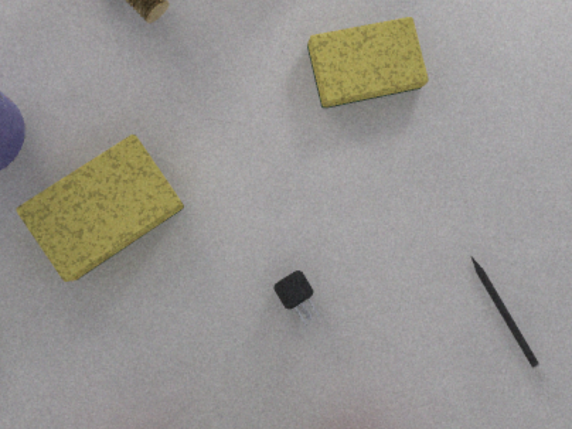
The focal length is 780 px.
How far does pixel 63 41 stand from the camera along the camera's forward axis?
66.4cm

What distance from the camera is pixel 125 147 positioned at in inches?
24.55

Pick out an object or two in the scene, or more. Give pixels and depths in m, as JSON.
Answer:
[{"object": "pen", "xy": [508, 320], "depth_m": 0.673}, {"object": "charger", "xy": [296, 293], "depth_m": 0.640}]

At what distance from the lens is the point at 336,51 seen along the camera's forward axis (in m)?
0.656

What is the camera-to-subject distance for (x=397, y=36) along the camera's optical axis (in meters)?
0.661

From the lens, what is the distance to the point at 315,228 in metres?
0.672

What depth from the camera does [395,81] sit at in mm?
659

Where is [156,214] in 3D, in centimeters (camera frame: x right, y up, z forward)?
(-10.1, 0.1, 62.2)

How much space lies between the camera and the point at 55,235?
24.23 inches

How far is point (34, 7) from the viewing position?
0.664 metres
